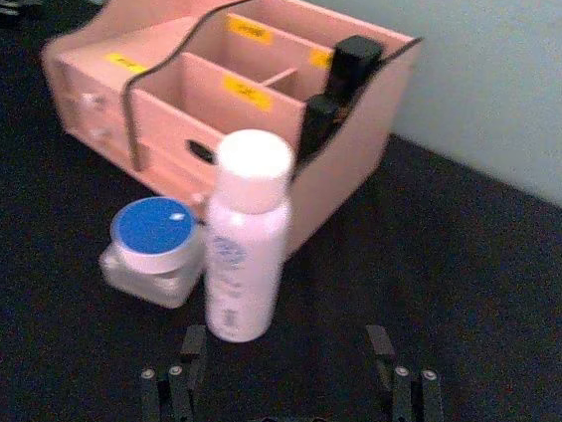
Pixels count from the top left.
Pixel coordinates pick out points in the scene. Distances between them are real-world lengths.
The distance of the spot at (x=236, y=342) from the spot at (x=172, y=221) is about 9 centimetres.
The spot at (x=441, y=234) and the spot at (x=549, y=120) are 17 centimetres apart.
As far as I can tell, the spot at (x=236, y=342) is 27 centimetres from the camera.
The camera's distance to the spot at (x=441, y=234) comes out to 37 centimetres.
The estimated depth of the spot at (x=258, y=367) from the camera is 26 centimetres.
